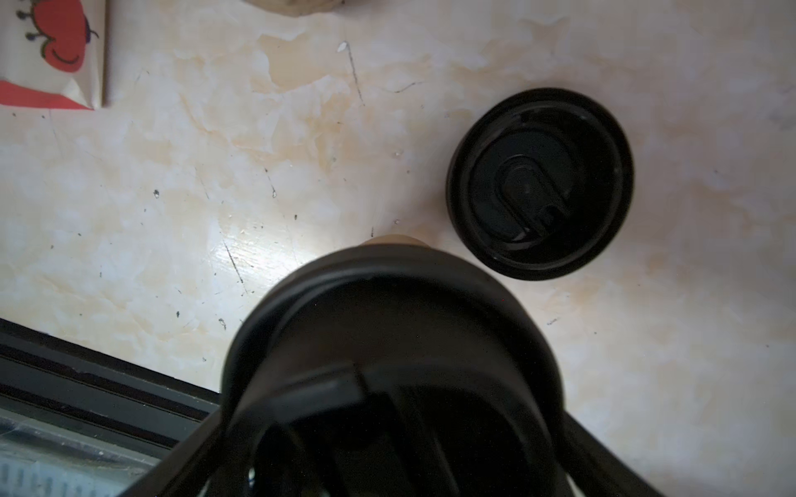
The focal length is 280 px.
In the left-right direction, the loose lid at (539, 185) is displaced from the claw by 8 cm right.
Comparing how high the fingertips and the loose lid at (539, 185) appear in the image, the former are lower.
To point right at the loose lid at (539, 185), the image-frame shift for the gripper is up.
